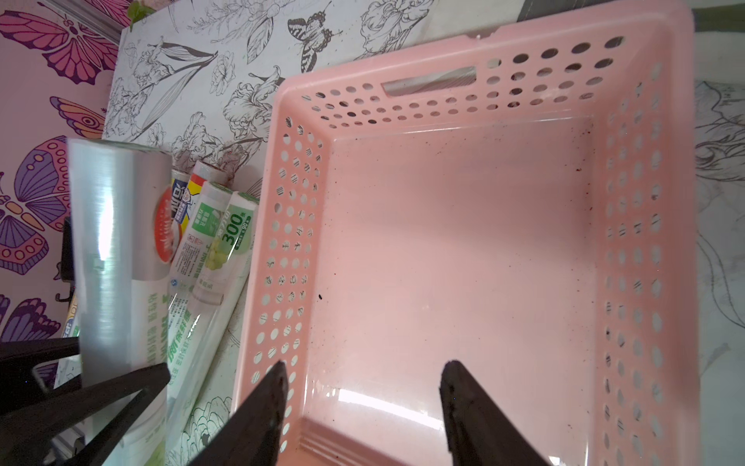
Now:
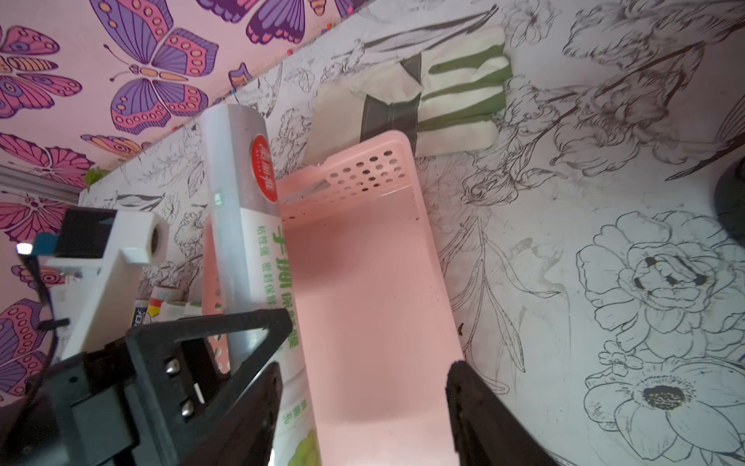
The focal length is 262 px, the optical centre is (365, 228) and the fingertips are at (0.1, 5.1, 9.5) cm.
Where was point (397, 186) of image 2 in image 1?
[563, 112]
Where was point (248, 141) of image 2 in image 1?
out of view
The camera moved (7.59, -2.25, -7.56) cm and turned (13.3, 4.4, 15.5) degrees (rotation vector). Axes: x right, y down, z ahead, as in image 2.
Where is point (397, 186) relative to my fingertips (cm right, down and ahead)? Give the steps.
Match in image 1: (563, 112)
Lens distortion: small
Without the rotation = (563, 112) rotated by (-13.3, -4.4, -15.5) degrees = (493, 143)
Shift in x = 493 − 397 = 96 px
Pixels from centre = 493 − 365 = 128 px
Depth = (focal length × move right − pixels from centre × move ahead) ÷ shift = (262 × 7.59 − 128 × (-7.56)) ÷ 96 = (1988.58 − (-967.68)) ÷ 96 = 2956.26 ÷ 96 = 30.8 cm
Right of the camera ≈ 3.7 cm
Down from the camera ≈ -4.6 cm
Offset = (right, down, depth) − fingertips = (3.7, -4.6, 30.8) − (0.1, 5.1, 9.5) = (3.6, -9.7, 21.3) cm
Would the fingertips close on that exact spot? no
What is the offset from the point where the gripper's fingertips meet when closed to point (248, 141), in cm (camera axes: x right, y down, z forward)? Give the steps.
Match in image 1: out of view, so can't triangulate
Depth by eye ≈ 18.5 cm
Right of the camera ≈ -8.2 cm
Down from the camera ≈ -5.7 cm
Offset = (right, down, depth) − fingertips = (-8.2, -5.7, 18.5) − (0.1, 5.1, 9.5) = (-8.3, -10.8, 9.0) cm
Would the fingertips close on that exact spot? no
